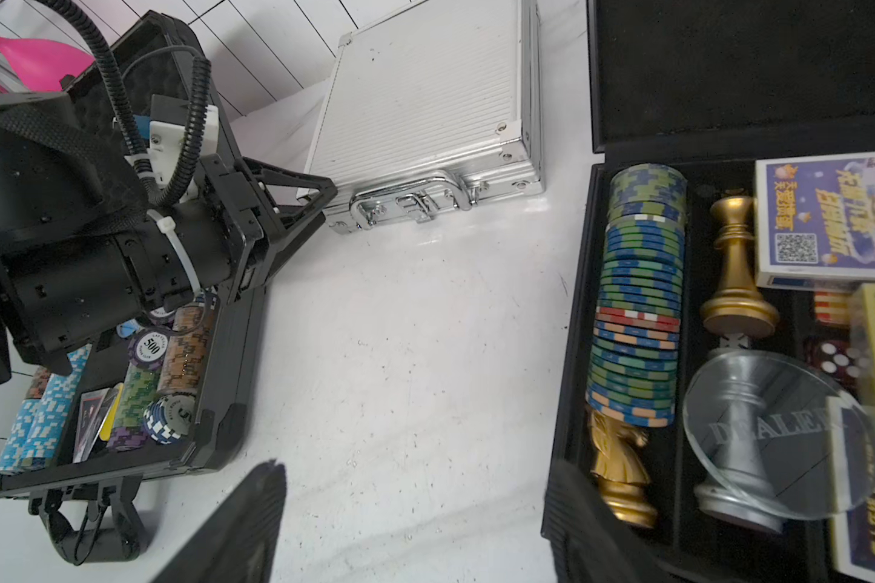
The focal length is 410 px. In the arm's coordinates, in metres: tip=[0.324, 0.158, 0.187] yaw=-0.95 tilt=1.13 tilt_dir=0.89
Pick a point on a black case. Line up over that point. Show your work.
Black case: at (792, 16)
Going straight down, the gripper lands at: (572, 523)
Error right in the picture ≈ 0.166 m
Error up in the picture ≈ 0.197 m
Picture right, in the arm's axes = (cos(yaw), sin(yaw)) = (cos(-0.95), sin(-0.95)) = (0.582, -0.813)
Picture up, in the arm's axes = (-sin(yaw), cos(yaw)) = (0.813, 0.582)
Move = error right * picture right + error up * picture up = 0.166 * (0.582, -0.813) + 0.197 * (0.813, 0.582) = (0.257, -0.020) m
Goal = tip + move = (0.324, 0.158) + (0.257, -0.020) = (0.581, 0.138) m
Length of the move = sqrt(0.257^2 + (-0.020)^2) = 0.258 m
Lined up to begin with (within 0.02 m)? 0.258 >= 0.02, so no
